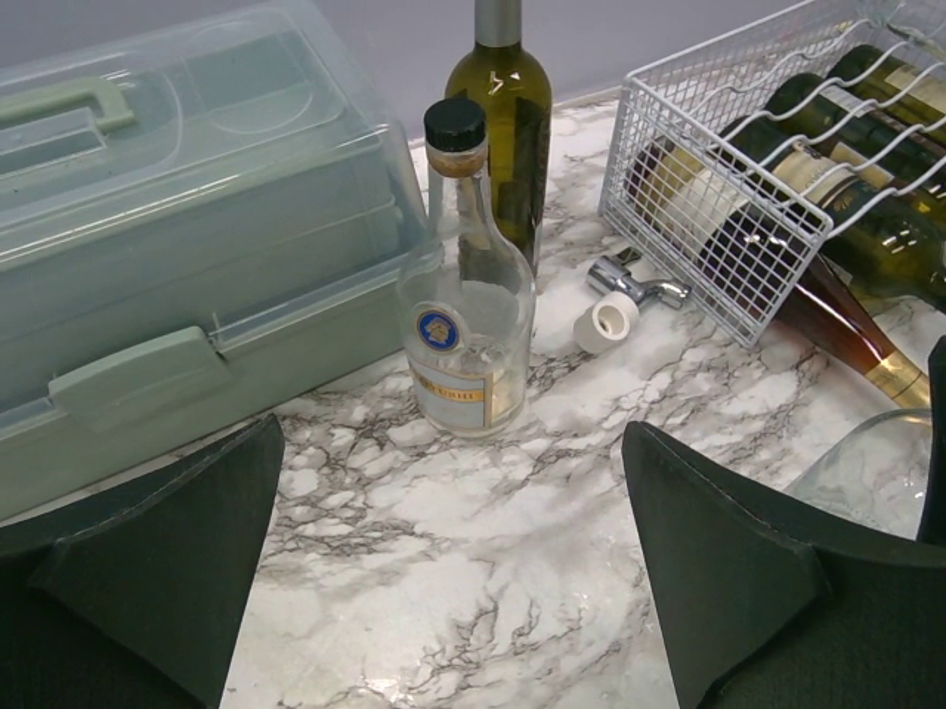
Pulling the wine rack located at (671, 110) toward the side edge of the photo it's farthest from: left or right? left
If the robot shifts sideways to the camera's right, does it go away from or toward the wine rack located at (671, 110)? toward
